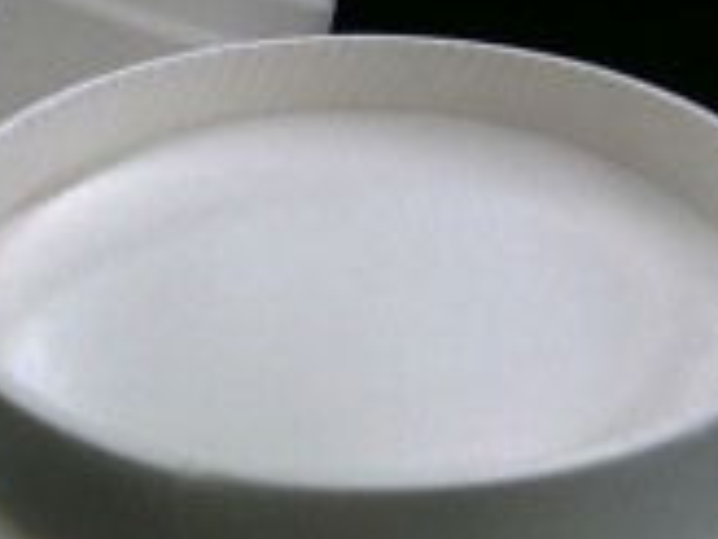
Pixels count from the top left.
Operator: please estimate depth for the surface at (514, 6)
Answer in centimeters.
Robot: It's roughly 123.0cm from the lens.
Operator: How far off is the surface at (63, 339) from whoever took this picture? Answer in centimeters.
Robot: The surface at (63, 339) sits about 7.6cm away.
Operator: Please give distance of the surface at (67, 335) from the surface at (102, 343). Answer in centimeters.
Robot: It's about 0.3cm.
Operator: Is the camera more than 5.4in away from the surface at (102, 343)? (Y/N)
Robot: N.
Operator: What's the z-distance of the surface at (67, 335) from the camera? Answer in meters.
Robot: About 0.077m from the camera.
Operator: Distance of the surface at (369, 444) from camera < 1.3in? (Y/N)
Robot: N.
